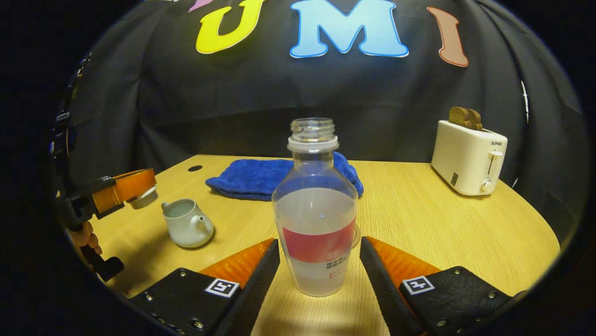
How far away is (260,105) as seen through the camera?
21.53 inches

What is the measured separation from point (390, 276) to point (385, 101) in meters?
0.495

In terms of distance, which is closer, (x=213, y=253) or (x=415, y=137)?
(x=213, y=253)

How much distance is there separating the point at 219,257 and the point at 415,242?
0.281 meters

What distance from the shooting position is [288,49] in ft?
1.444

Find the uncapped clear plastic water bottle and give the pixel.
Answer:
(316,210)

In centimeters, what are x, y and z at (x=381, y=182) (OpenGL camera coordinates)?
(19.5, -3.9, -38.8)

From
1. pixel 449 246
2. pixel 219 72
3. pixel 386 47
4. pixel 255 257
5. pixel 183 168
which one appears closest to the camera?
pixel 255 257

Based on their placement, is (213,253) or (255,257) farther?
(213,253)

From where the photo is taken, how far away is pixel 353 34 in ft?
1.204

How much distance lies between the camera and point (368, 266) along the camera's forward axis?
4.18 inches

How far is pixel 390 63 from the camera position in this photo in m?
0.376

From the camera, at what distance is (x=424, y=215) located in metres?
0.246

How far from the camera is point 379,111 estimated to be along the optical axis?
45.0cm

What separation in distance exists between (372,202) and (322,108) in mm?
333

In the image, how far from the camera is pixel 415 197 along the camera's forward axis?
12.10 inches

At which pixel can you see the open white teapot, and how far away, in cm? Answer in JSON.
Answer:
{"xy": [186, 223], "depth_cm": 20.9}

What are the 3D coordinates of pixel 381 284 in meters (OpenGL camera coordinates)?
(0.046, -0.079, -0.077)

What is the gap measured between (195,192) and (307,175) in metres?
0.432
